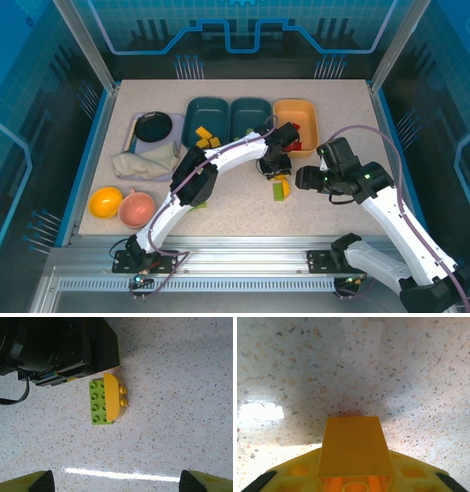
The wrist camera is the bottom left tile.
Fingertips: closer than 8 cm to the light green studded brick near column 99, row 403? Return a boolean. false
